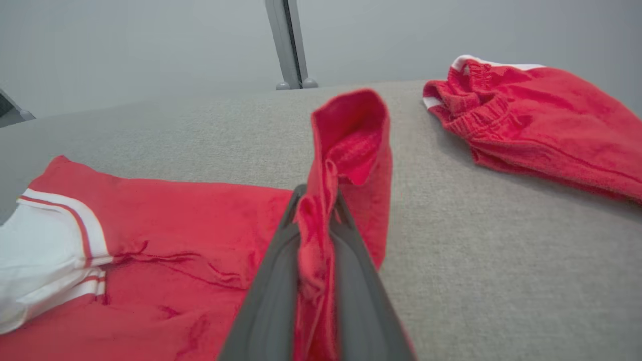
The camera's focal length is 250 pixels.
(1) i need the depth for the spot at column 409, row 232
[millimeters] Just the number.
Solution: 162
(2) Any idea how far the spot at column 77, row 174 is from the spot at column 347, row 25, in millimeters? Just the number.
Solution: 540
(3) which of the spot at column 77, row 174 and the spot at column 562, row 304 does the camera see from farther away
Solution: spot at column 77, row 174
